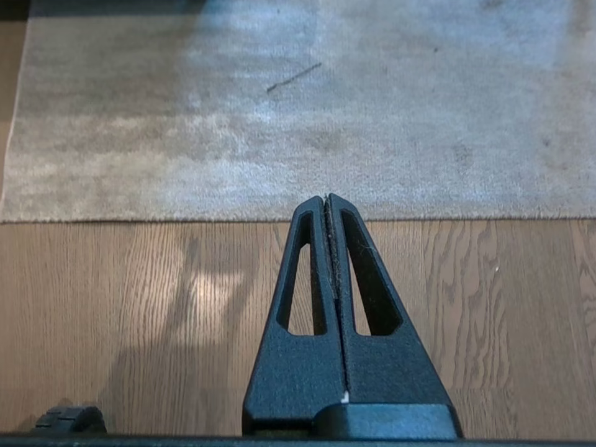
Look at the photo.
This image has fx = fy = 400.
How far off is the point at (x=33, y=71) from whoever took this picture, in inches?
roughly 28.9 inches
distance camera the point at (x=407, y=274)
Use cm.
roughly 65.3 centimeters
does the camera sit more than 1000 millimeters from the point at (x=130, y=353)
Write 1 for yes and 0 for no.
0
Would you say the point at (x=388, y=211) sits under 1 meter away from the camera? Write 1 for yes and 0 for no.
1
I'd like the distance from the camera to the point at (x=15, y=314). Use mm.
roughly 651 millimeters
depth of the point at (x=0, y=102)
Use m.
roughly 0.729 meters
